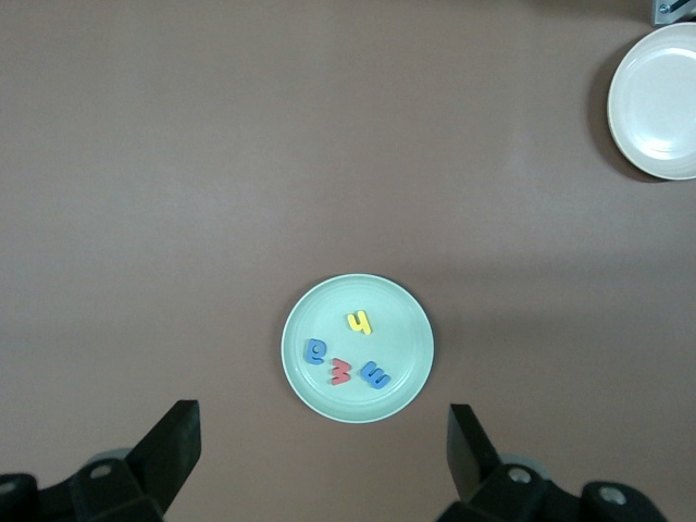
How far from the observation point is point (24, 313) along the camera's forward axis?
22.08 inches

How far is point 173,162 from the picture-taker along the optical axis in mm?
555

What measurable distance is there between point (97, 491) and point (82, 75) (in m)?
0.609

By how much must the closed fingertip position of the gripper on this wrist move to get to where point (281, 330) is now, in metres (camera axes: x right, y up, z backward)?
(-0.085, -0.025, -0.409)

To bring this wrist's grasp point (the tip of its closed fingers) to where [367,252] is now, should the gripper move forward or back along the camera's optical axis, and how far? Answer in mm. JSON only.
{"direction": "forward", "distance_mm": 407}

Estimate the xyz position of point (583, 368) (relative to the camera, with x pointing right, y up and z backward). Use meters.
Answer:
(0.328, -0.145, -0.592)

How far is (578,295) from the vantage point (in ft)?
1.918

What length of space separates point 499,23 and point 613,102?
0.185 meters

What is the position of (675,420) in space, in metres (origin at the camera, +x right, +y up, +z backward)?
(0.467, -0.223, -0.602)

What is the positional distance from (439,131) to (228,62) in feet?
0.960

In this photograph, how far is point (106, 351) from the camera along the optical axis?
1.863 feet

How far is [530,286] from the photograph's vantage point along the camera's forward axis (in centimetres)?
58.1

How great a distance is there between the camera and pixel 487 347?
0.585m

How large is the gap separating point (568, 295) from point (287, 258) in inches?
15.41

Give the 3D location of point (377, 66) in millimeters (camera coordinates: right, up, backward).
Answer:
(35, 263, -556)

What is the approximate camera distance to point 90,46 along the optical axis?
1.779 ft

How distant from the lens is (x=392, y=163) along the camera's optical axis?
56.5cm

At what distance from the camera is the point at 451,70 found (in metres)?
0.559

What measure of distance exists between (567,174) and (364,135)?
0.282m

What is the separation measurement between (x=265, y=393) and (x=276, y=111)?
380 mm

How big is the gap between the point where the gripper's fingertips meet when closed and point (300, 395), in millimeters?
407

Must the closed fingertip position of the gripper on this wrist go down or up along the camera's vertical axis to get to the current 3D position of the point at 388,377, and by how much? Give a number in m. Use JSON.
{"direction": "down", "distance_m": 0.091}
